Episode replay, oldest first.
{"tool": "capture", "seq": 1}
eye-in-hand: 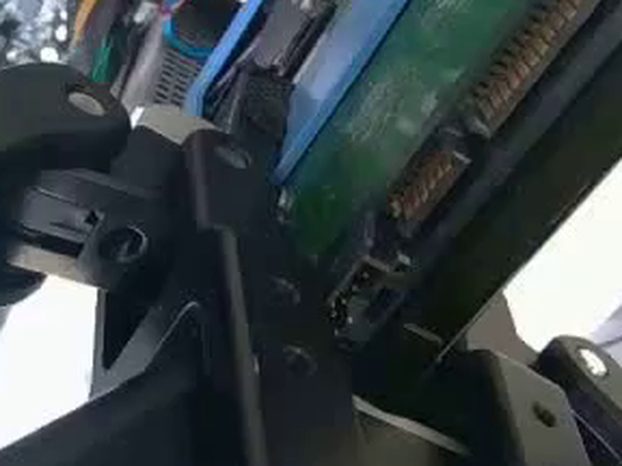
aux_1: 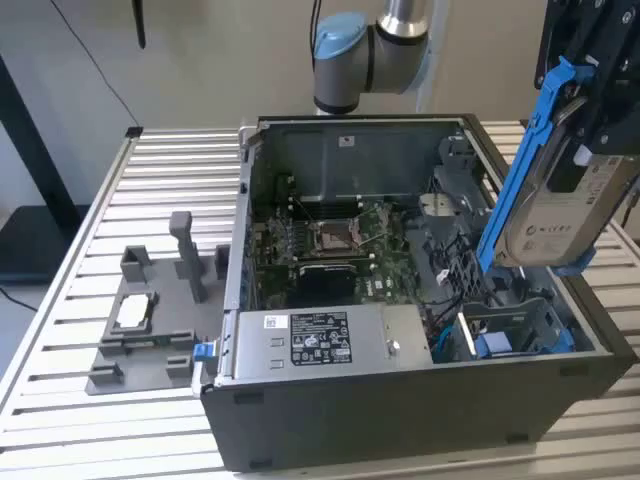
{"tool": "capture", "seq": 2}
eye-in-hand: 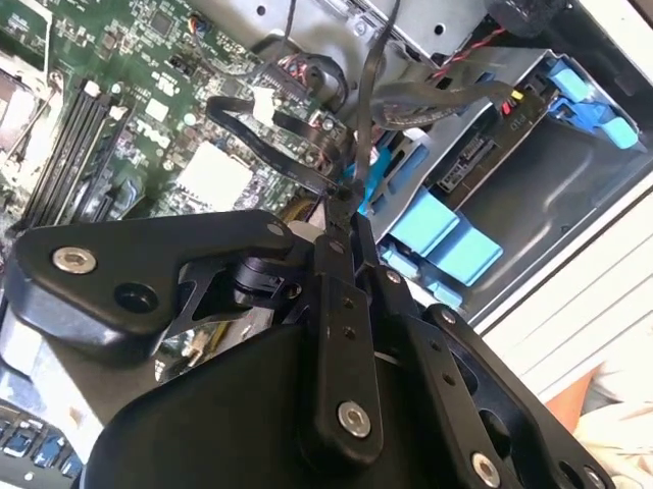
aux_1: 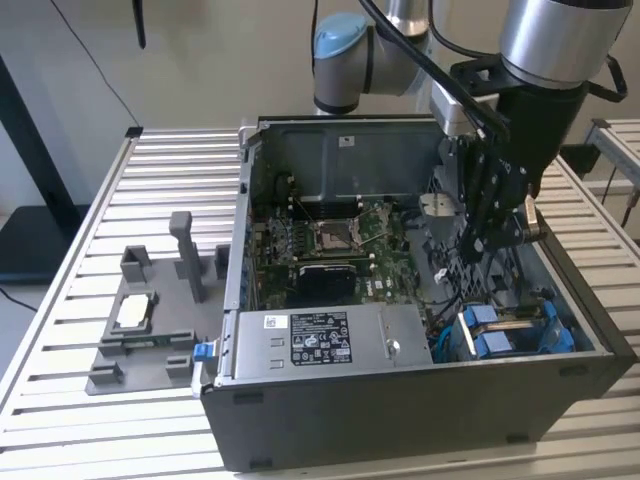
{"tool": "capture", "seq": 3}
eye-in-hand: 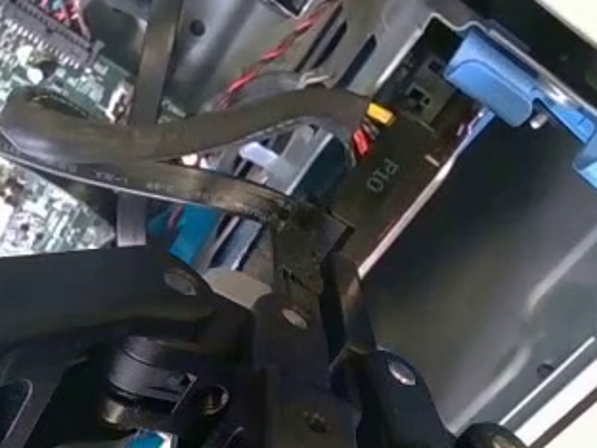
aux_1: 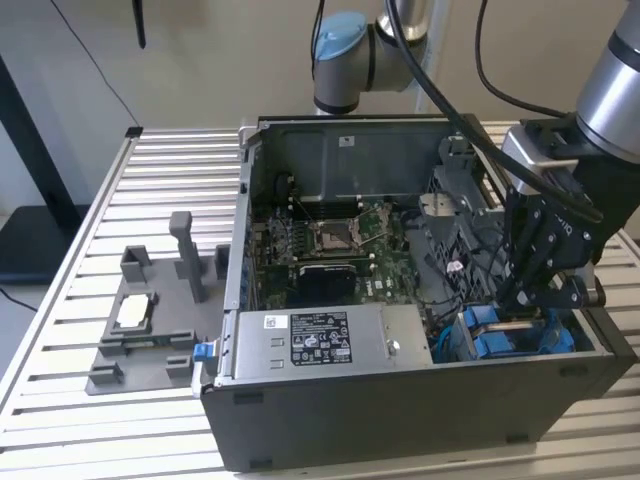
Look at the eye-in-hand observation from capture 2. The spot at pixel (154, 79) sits 28 cm from the camera.
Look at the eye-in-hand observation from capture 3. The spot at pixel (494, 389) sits 18 cm from the camera.
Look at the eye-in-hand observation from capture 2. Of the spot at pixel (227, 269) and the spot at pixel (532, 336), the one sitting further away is the spot at pixel (532, 336).
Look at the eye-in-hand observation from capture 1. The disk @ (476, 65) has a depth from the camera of 10 cm.
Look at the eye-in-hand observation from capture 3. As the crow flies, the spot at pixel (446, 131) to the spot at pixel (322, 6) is 6 cm.
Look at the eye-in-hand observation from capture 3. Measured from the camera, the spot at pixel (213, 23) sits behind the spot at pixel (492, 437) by 17 cm.
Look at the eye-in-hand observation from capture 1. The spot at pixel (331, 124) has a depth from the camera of 13 cm.
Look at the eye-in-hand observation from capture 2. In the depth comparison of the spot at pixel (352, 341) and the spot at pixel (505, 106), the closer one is the spot at pixel (352, 341).
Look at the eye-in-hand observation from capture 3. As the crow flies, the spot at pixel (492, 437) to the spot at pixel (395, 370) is 2 cm.
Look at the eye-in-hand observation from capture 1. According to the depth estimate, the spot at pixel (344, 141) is 12 cm from the camera.
